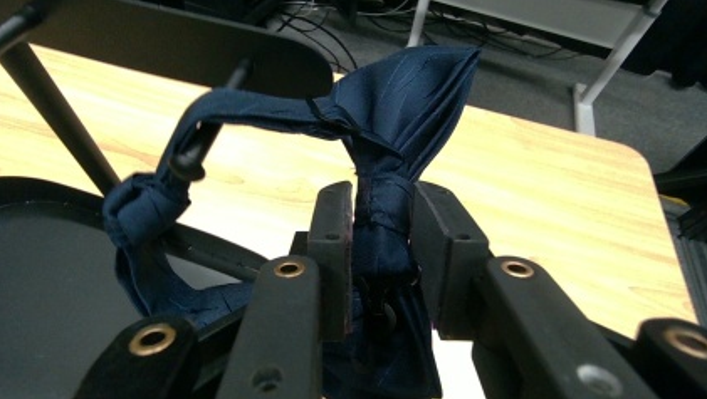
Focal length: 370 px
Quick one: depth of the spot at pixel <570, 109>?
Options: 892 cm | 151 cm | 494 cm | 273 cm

151 cm

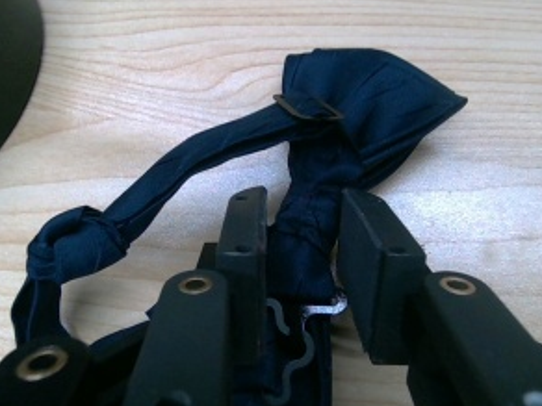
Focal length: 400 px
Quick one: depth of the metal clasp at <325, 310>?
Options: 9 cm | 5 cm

9 cm

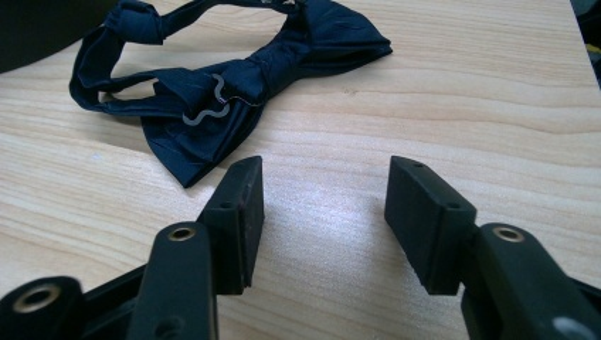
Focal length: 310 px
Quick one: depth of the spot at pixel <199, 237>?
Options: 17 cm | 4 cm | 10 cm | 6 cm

6 cm

